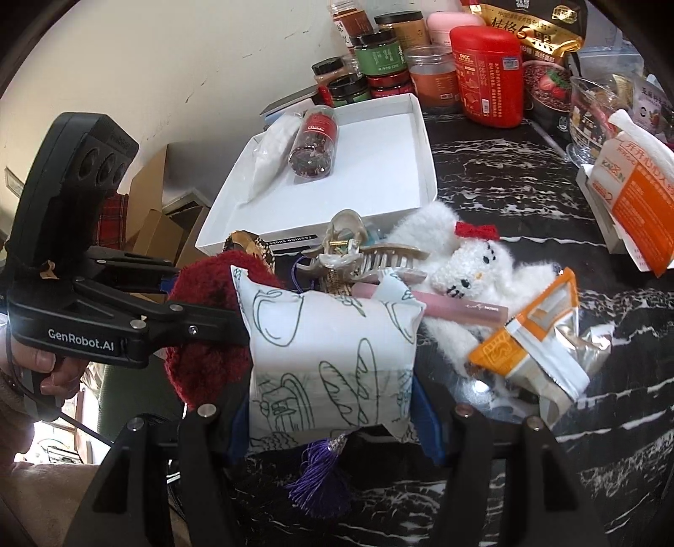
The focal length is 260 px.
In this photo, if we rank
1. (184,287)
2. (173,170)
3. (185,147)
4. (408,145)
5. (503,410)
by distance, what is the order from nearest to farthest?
(184,287)
(503,410)
(408,145)
(185,147)
(173,170)

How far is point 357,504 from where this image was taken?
0.158m

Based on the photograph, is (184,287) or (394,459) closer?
(184,287)

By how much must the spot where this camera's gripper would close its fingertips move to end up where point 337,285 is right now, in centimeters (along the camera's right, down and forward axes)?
(0.2, -4.2, 11.3)

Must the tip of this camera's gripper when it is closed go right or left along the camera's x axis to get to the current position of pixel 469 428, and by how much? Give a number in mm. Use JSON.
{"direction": "right", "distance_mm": 40}

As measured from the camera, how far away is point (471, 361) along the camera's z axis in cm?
15.7

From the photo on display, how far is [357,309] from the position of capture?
9.3cm

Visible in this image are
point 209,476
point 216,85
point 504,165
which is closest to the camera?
point 209,476

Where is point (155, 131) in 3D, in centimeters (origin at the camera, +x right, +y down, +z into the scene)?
(-53.5, -47.6, 52.3)

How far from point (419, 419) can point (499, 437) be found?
0.031 metres

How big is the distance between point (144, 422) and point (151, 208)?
0.713 m

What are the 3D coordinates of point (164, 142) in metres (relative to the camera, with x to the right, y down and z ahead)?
(-0.517, -0.451, 0.565)

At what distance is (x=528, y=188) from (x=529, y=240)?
7.6 cm

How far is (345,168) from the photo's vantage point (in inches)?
12.85

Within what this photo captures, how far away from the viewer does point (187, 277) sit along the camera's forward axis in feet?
0.404

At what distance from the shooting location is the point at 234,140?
0.578m

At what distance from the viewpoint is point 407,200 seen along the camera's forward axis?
0.264 m

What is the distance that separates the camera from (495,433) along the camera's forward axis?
6.2cm

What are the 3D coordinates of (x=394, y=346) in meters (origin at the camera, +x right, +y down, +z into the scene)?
(0.022, 0.020, 0.090)

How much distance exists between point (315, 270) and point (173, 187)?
0.831 m

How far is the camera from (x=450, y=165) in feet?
0.884

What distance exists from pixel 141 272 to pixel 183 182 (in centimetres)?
79.9

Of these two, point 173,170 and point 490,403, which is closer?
point 490,403

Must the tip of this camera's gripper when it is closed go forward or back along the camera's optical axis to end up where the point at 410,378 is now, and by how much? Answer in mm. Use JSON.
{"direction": "back", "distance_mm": 38}

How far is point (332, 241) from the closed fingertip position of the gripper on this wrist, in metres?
0.112

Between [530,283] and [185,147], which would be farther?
[185,147]

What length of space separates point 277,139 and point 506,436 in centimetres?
40.6
